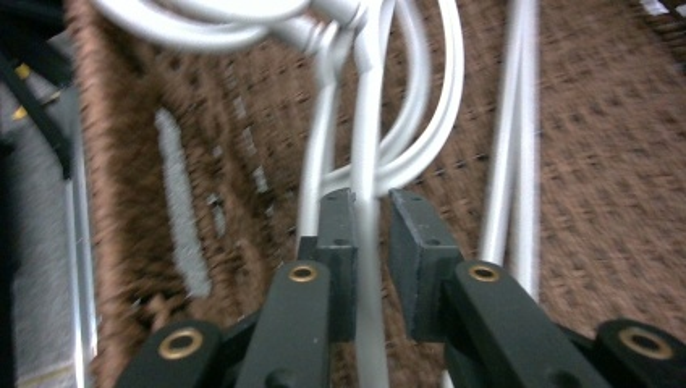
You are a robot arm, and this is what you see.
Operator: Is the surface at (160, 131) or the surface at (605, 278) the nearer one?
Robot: the surface at (160, 131)
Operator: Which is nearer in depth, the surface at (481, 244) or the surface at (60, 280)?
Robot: the surface at (481, 244)
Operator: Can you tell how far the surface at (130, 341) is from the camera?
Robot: around 0.076 m
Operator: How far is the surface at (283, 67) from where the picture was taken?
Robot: around 0.222 m
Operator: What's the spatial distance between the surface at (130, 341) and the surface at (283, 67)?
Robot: around 0.185 m
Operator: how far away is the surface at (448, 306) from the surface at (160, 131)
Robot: around 0.103 m
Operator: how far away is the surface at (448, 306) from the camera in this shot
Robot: around 0.072 m
